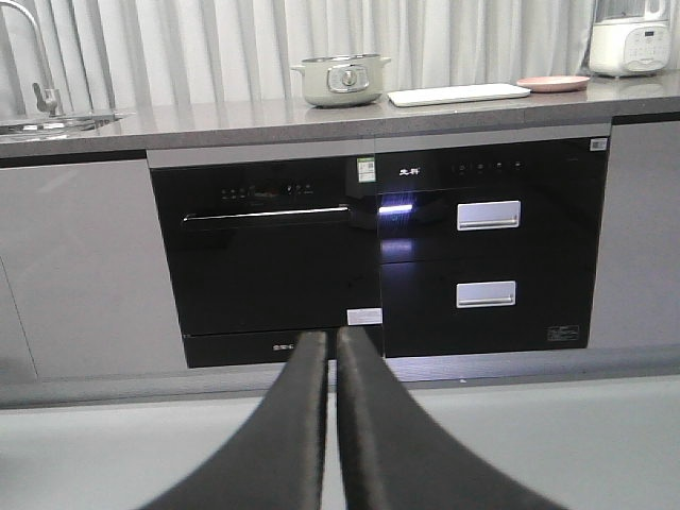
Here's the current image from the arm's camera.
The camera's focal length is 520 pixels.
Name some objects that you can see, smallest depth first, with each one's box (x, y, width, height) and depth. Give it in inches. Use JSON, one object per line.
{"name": "black built-in oven", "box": [376, 138, 231, 219], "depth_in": 56.9}
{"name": "black built-in oven", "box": [152, 156, 230, 212], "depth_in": 57.0}
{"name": "pink plate", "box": [516, 75, 74, 17], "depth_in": 58.1}
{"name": "silver cooking pot", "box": [291, 54, 100, 52], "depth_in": 58.2}
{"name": "white cutting board", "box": [388, 83, 143, 24], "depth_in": 60.1}
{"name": "metal sink", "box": [0, 113, 123, 27], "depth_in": 60.5}
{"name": "white rice cooker", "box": [589, 0, 83, 76], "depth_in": 64.1}
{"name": "silver faucet", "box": [0, 0, 64, 117], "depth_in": 68.6}

